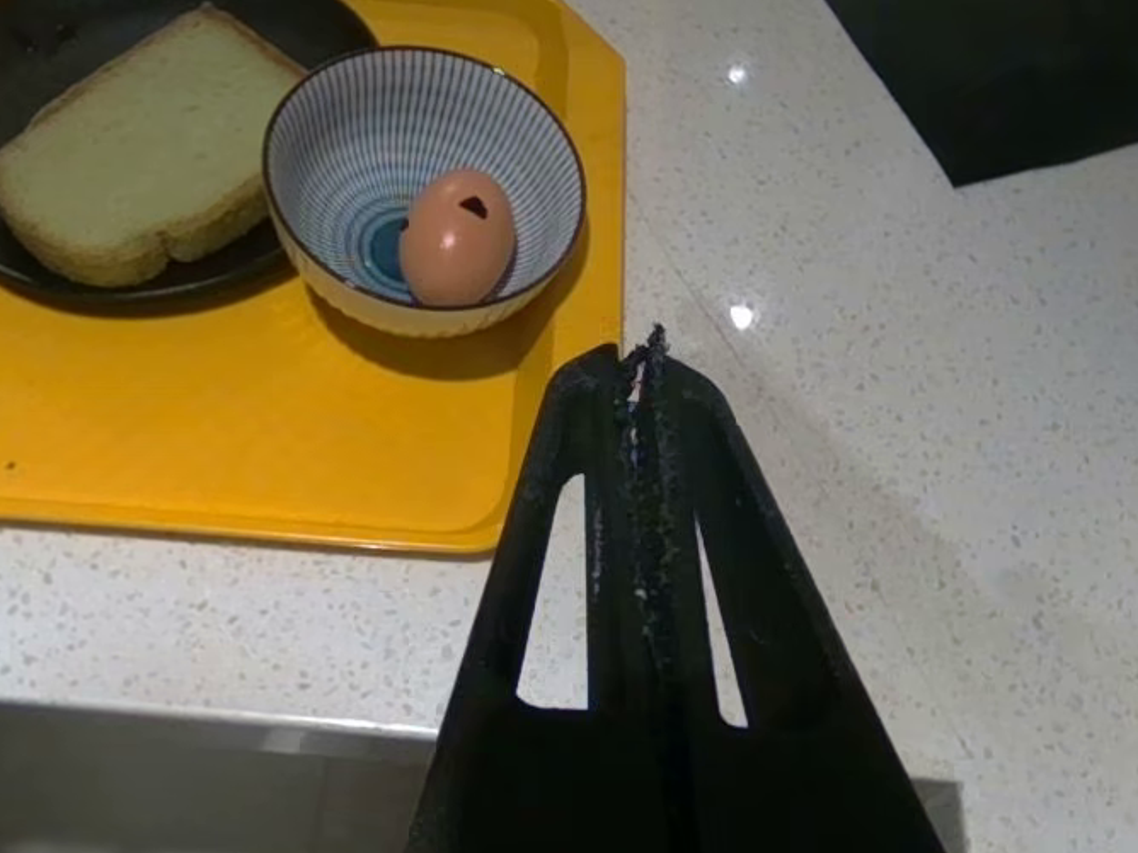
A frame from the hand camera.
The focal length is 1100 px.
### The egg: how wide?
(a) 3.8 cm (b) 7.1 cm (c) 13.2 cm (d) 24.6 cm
a

